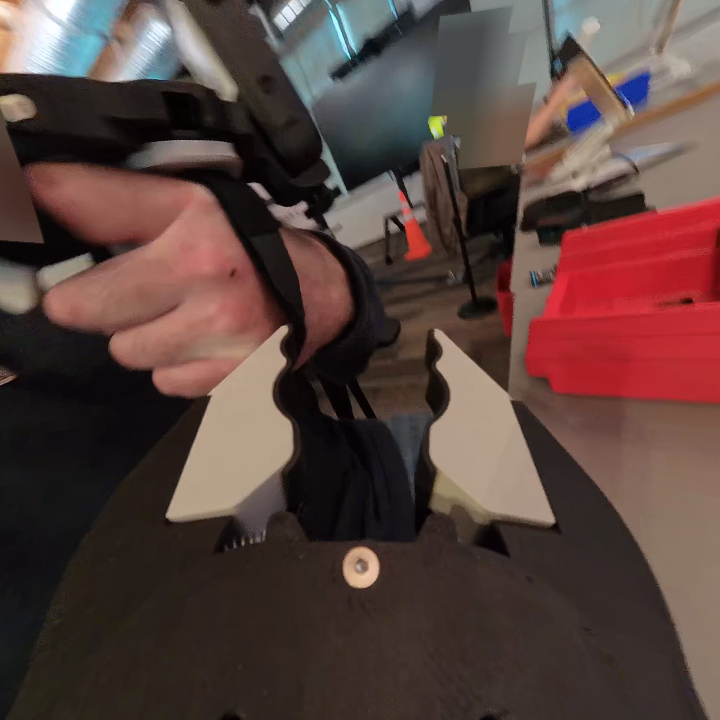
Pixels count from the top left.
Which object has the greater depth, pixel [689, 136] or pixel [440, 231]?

Pixel [440, 231].

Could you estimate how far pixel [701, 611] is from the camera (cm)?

17.0 cm.

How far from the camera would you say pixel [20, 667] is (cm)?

15.1 cm.

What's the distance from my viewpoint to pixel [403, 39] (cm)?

272.6 cm.

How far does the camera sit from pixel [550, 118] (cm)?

148.4 cm.

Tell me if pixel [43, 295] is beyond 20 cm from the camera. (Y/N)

N.

